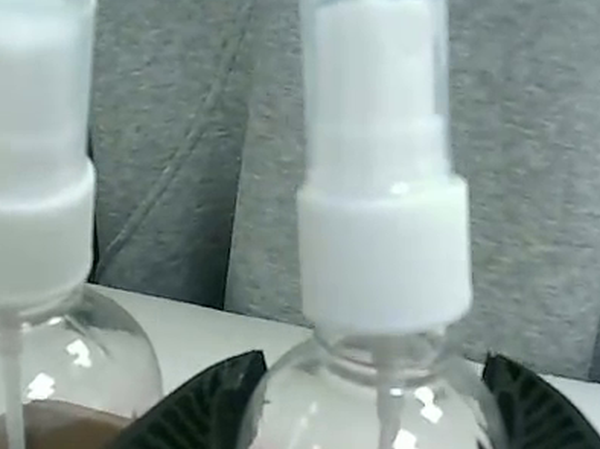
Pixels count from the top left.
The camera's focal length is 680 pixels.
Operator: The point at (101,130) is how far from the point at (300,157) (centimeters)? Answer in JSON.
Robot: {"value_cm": 12.5}
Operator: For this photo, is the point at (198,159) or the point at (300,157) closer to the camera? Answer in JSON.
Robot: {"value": "point at (300,157)"}
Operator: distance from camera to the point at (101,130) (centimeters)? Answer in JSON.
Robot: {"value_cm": 35.6}
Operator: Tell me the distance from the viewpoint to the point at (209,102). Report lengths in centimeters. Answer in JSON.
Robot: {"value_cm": 31.8}
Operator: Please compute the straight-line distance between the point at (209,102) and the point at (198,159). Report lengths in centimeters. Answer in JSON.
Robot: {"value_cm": 3.0}
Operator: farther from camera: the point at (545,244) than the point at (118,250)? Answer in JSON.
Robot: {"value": false}
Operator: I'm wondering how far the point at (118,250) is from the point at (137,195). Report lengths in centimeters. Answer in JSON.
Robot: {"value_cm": 3.7}
